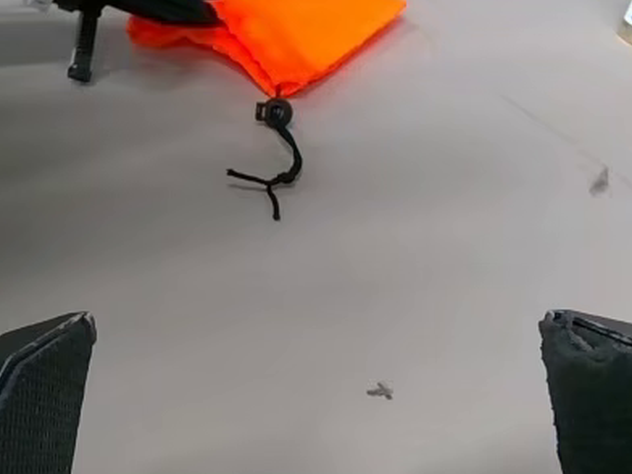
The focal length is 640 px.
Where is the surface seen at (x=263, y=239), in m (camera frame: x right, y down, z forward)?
(-0.022, 0.001, 0.261)

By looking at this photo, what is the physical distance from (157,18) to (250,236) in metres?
0.178

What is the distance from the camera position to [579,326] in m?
0.096

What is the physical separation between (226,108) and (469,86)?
0.164 metres

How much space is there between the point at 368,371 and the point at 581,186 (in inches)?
7.32

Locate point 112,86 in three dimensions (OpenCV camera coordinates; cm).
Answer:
(-11.3, -8.4, 34.8)

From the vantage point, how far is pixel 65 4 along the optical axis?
0.336 metres

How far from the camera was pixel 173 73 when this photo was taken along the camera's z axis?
0.370 metres

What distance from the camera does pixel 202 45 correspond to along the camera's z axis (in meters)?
0.406

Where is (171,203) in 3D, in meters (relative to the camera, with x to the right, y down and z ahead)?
(-0.063, -0.014, 0.271)

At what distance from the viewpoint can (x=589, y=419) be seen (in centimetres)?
8.7

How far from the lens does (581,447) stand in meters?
0.089

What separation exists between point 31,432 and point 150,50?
1.165ft

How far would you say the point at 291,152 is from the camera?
31.8 cm

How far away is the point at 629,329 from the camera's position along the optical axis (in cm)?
8.9

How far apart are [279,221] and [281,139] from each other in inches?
2.71

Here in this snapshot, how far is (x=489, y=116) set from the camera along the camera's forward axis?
1.268 ft

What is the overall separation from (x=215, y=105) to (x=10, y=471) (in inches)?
11.72
